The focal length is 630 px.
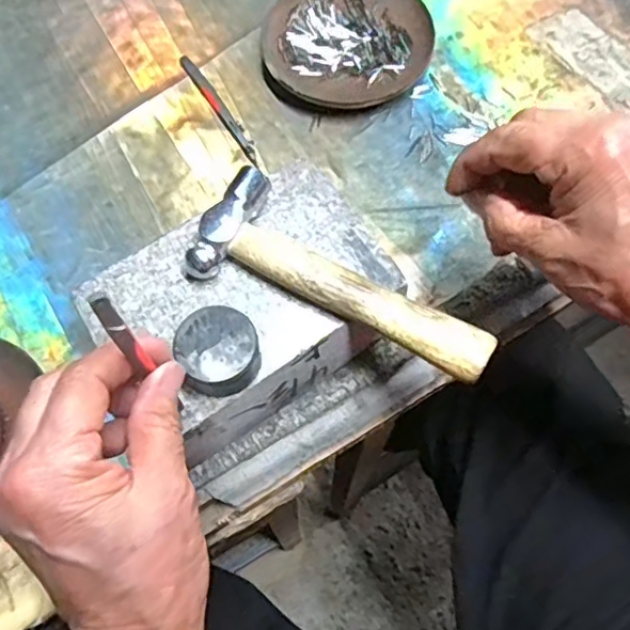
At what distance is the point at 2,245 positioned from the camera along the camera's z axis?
388 mm

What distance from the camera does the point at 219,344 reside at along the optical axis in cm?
27.8

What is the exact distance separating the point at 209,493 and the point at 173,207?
185mm

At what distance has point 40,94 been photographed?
17.56 inches

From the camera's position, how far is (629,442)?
0.409 meters

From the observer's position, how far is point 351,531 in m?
0.844

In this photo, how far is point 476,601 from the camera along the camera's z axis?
0.414 m

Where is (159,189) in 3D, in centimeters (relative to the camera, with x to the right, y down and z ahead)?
(-10.2, -8.1, 41.0)

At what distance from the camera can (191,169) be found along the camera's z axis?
41.4cm

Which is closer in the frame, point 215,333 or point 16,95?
point 215,333

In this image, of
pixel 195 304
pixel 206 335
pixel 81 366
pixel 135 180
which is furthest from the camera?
pixel 135 180

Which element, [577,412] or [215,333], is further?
[577,412]

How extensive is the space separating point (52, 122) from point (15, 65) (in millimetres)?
63

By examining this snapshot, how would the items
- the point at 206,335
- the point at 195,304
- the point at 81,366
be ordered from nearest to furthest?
the point at 81,366 < the point at 206,335 < the point at 195,304

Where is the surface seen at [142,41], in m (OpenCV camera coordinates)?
(-0.125, -0.196, 0.458)

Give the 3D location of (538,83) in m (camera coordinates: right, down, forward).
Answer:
(0.151, -0.156, 0.443)

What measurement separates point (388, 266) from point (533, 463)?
188 millimetres

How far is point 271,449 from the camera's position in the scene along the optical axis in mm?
337

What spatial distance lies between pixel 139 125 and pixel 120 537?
0.307 metres

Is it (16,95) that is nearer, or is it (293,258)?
(293,258)

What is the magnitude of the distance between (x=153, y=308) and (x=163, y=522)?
0.128m

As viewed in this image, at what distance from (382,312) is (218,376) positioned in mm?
81

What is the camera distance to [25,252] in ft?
1.272
